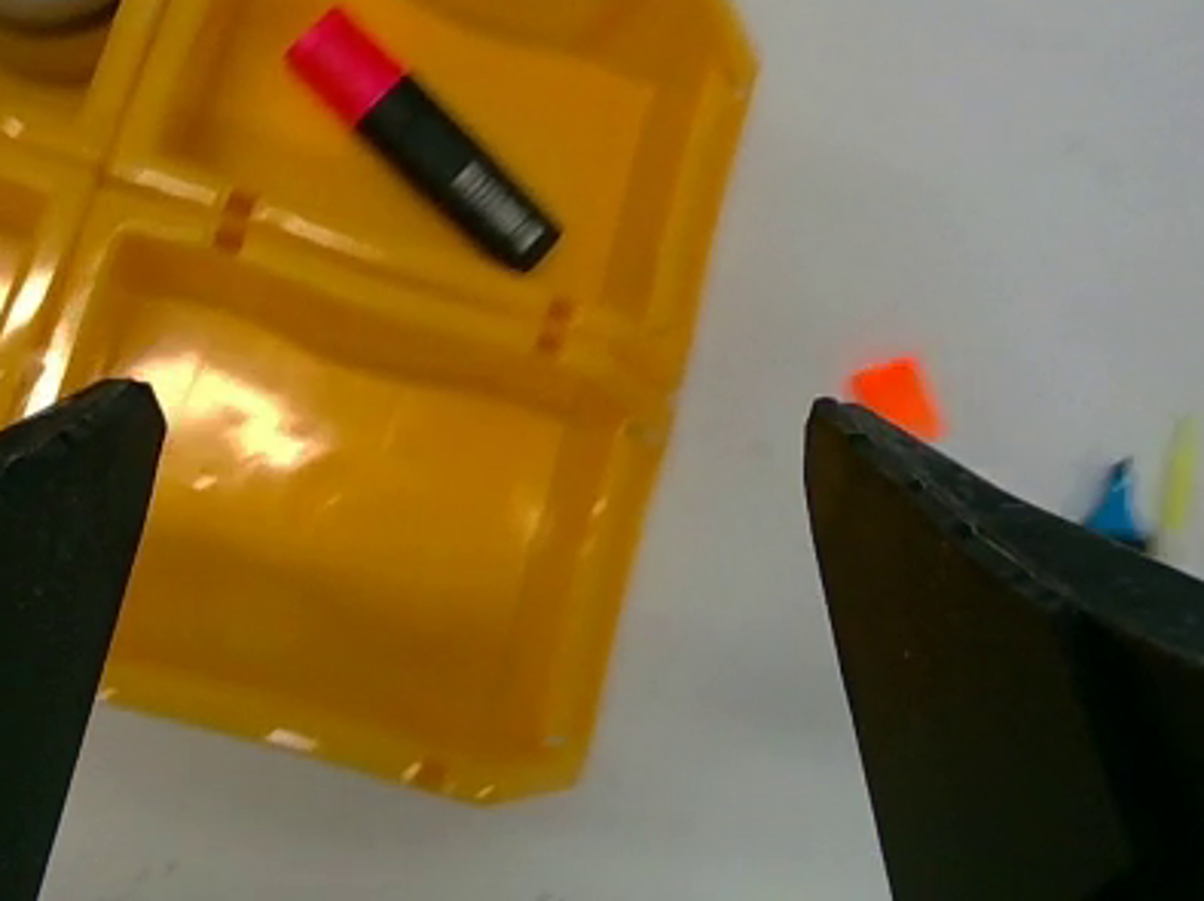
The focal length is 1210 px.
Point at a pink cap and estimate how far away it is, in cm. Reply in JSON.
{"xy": [349, 71], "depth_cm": 38.1}
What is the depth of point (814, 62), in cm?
44.6
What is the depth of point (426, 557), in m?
0.379
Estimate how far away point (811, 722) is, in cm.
40.3
